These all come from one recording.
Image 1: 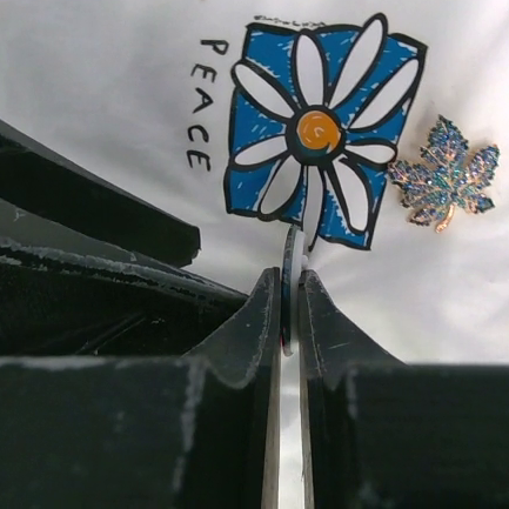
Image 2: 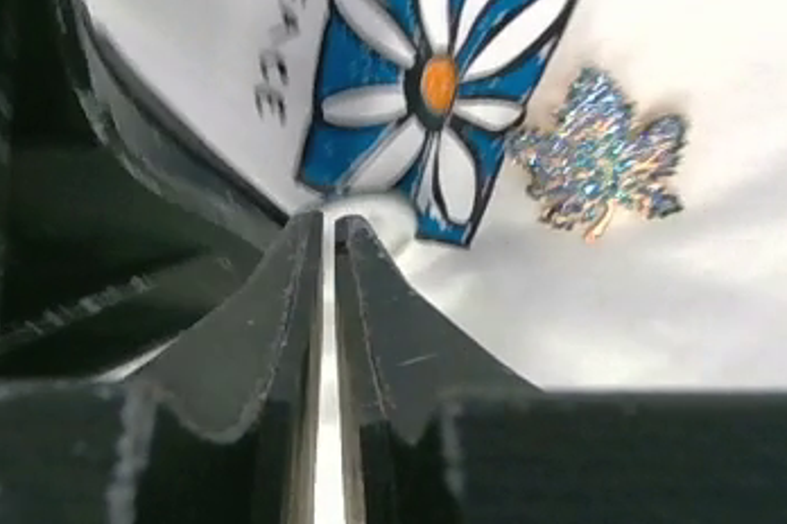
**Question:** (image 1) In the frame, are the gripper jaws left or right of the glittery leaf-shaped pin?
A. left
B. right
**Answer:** A

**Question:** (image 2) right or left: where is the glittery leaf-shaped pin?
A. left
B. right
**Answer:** B

